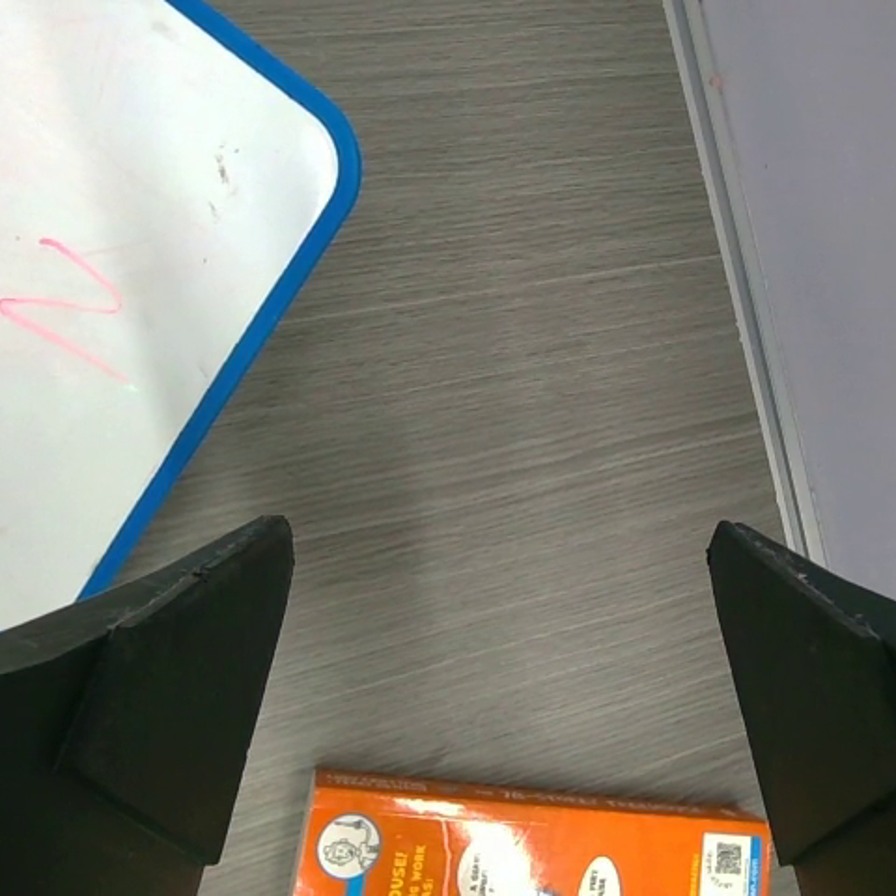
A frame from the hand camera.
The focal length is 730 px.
With respect to the fingers, the whiteboard seen at column 131, row 185 is located on the left.
From the end effector fingertips to the orange booklet seen at column 385, row 835 it is 0.183 m.
For the fingertips to be even with the whiteboard seen at column 131, row 185, the arm must advance 0.095 m.
